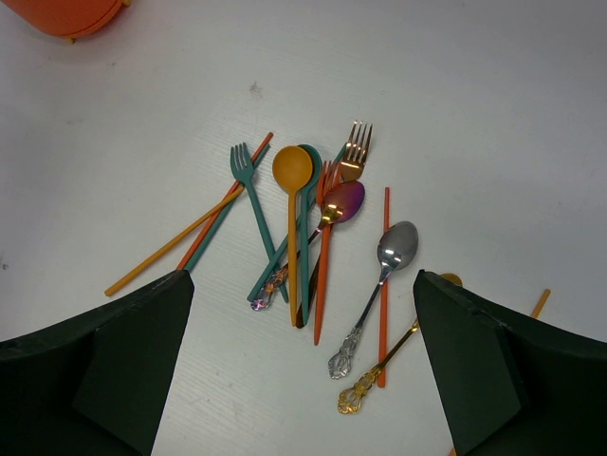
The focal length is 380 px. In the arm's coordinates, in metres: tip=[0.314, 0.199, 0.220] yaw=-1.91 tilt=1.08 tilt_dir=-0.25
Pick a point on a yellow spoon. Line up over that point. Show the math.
Yellow spoon: at (291, 165)
Spot straight below the gripper: (339, 296)
Gap right in the picture ≈ -0.043 m
Gap up in the picture ≈ 0.129 m
Picture right, in the arm's axes = (cos(yaw), sin(yaw)) = (cos(-1.91), sin(-1.91)) = (-0.333, -0.943)
Picture up, in the arm's axes = (-sin(yaw), cos(yaw)) = (0.943, -0.333)
Move = gap right × picture right + gap up × picture up = -0.043 × (-0.333, -0.943) + 0.129 × (0.943, -0.333) = (0.136, -0.002) m
Goal = tip + move = (0.314, 0.199) + (0.136, -0.002) = (0.450, 0.197) m
Distance to move = √(0.136² + (-0.002)²) = 0.136 m
Lined up to begin with (within 0.02 m)? 0.136 ≥ 0.02, so no
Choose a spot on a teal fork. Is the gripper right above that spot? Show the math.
Teal fork: at (244, 172)
Spot straight below the gripper: (339, 296)
Gap right in the picture ≈ -0.095 m
Gap up in the picture ≈ 0.127 m
Picture right, in the arm's axes = (cos(yaw), sin(yaw)) = (cos(-1.91), sin(-1.91)) = (-0.333, -0.943)
Picture up, in the arm's axes = (-sin(yaw), cos(yaw)) = (0.943, -0.333)
Move = gap right × picture right + gap up × picture up = -0.095 × (-0.333, -0.943) + 0.127 × (0.943, -0.333) = (0.151, 0.047) m
Goal = tip + move = (0.314, 0.199) + (0.151, 0.047) = (0.465, 0.246) m
Distance to move = √(0.151² + 0.047²) = 0.158 m
Lined up (within 0.02 m)? 0.158 ≥ 0.02, so no
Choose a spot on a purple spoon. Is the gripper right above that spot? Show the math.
Purple spoon: at (344, 199)
Spot straight below the gripper: (339, 296)
Gap right in the picture ≈ 0.008 m
Gap up in the picture ≈ 0.091 m
Picture right, in the arm's axes = (cos(yaw), sin(yaw)) = (cos(-1.91), sin(-1.91)) = (-0.333, -0.943)
Picture up, in the arm's axes = (-sin(yaw), cos(yaw)) = (0.943, -0.333)
Move = gap right × picture right + gap up × picture up = 0.008 × (-0.333, -0.943) + 0.091 × (0.943, -0.333) = (0.083, -0.038) m
Goal = tip + move = (0.314, 0.199) + (0.083, -0.038) = (0.397, 0.161) m
Distance to move = √(0.083² + (-0.038)²) = 0.091 m
Lined up (within 0.02 m)? 0.091 ≥ 0.02, so no
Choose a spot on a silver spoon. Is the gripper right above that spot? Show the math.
Silver spoon: at (397, 244)
Spot straight below the gripper: (339, 296)
Gap right in the picture ≈ 0.057 m
Gap up in the picture ≈ 0.047 m
Picture right, in the arm's axes = (cos(yaw), sin(yaw)) = (cos(-1.91), sin(-1.91)) = (-0.333, -0.943)
Picture up, in the arm's axes = (-sin(yaw), cos(yaw)) = (0.943, -0.333)
Move = gap right × picture right + gap up × picture up = 0.057 × (-0.333, -0.943) + 0.047 × (0.943, -0.333) = (0.025, -0.069) m
Goal = tip + move = (0.314, 0.199) + (0.025, -0.069) = (0.339, 0.130) m
Distance to move = √(0.025² + (-0.069)²) = 0.073 m
Lined up (within 0.02 m)? 0.073 ≥ 0.02, so no
